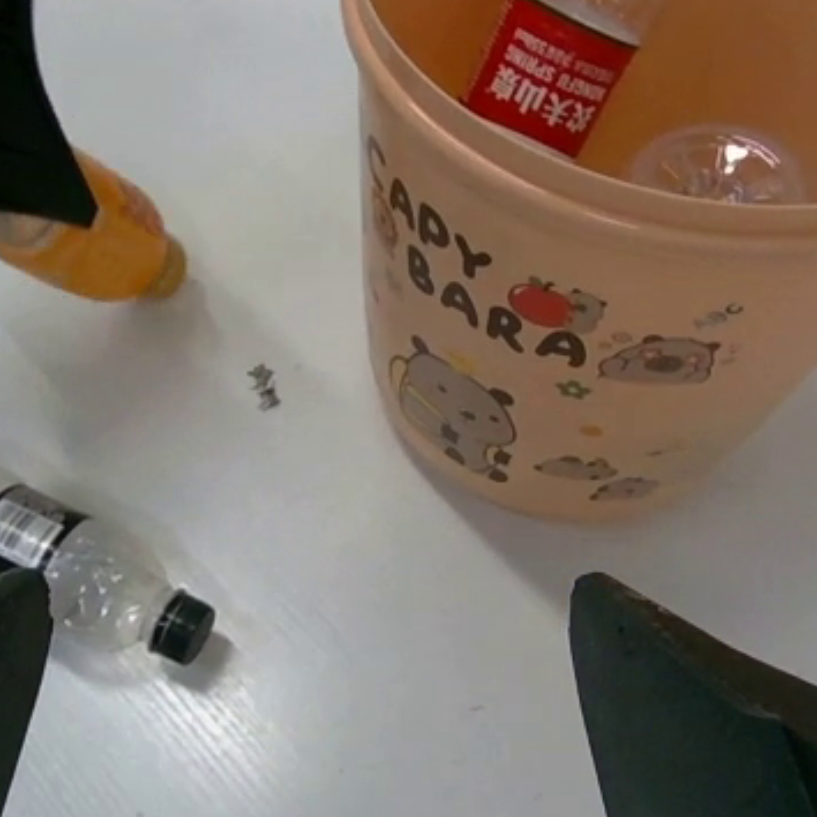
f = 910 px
**Question:** I need to know which of the bin at pixel (552, 370) and the red-labelled bottle at pixel (552, 56) is closer to the gripper fingertips.
**Answer:** bin

